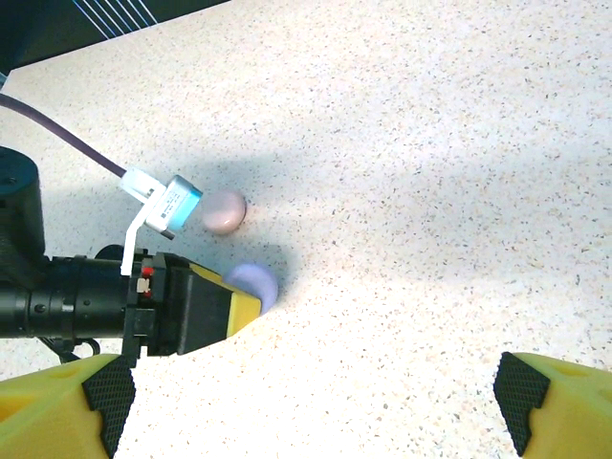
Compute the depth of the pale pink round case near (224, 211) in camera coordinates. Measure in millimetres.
388

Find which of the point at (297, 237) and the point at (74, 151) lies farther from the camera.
point at (74, 151)

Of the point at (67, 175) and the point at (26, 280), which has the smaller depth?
point at (26, 280)

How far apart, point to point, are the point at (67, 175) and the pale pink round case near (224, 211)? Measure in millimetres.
312

